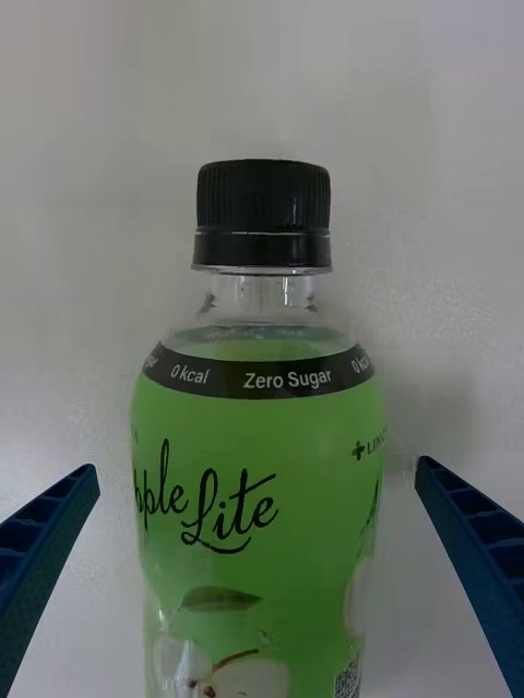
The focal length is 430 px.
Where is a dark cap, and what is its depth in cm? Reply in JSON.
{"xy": [235, 212], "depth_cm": 8.7}
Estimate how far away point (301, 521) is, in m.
0.084
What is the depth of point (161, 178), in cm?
12.8
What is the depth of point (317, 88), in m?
0.120
